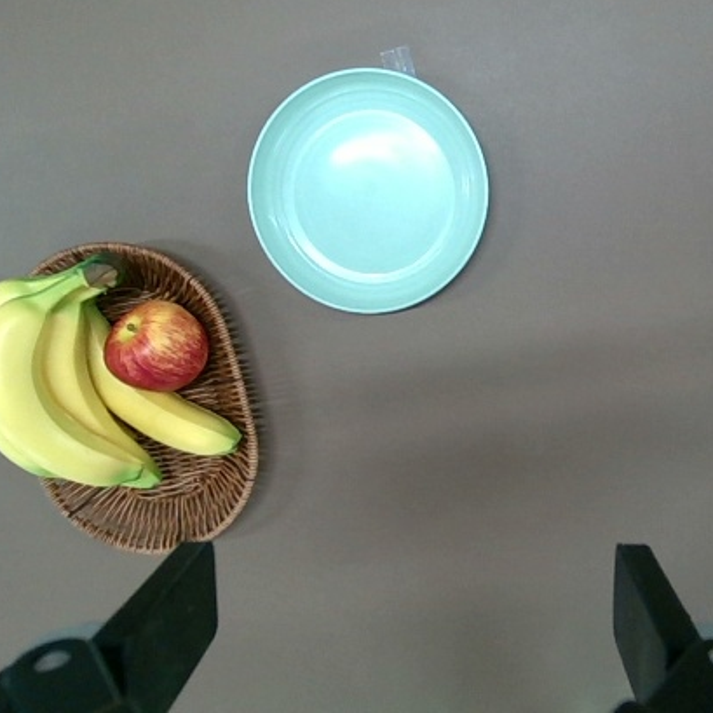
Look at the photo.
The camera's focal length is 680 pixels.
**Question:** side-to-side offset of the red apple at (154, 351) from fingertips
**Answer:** Just about 23.1 centimeters to the left.

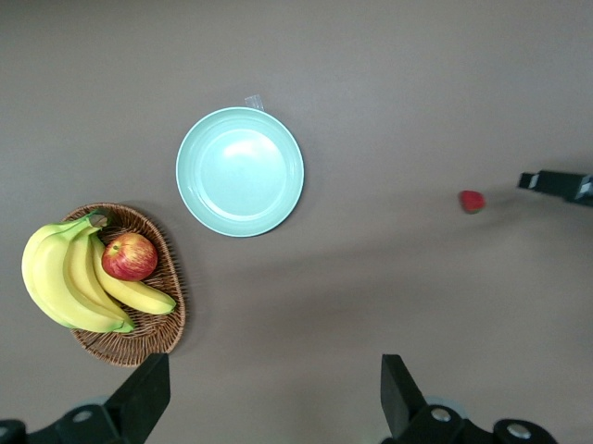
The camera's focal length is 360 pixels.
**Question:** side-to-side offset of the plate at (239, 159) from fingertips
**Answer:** Just about 8.5 centimeters to the left.

